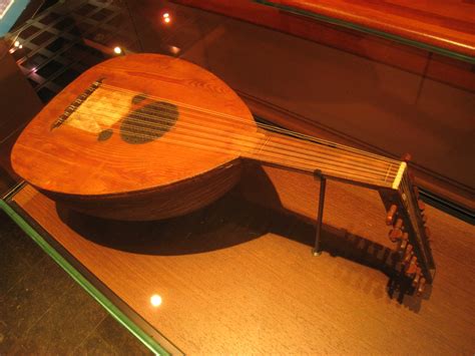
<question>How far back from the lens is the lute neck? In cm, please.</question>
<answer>108 centimeters.</answer>
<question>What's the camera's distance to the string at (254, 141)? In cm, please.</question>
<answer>114 centimeters.</answer>
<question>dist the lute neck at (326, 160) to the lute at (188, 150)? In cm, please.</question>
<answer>24 centimeters.</answer>
